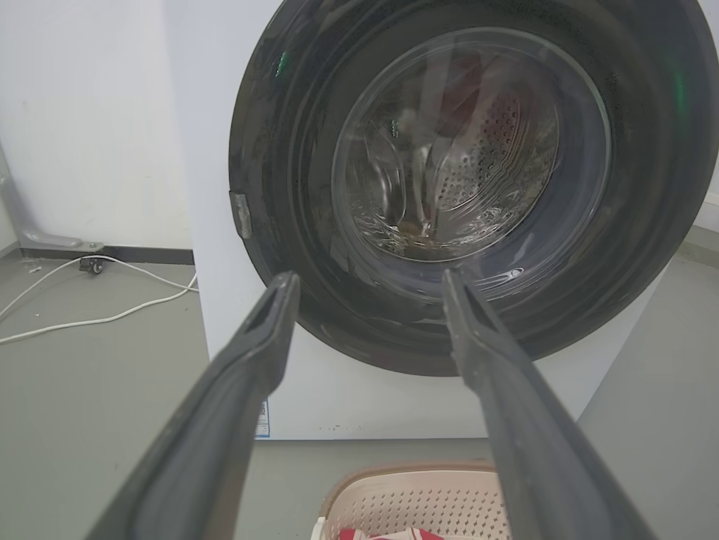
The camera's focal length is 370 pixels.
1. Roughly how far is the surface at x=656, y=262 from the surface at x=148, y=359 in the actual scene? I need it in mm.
928
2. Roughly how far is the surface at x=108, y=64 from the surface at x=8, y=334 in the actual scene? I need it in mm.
658
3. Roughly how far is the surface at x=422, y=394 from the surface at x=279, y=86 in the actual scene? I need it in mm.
476
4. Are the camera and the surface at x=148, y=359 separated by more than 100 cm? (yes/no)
No
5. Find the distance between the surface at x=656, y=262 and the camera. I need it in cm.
41.1
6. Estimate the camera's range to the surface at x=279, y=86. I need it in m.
0.332
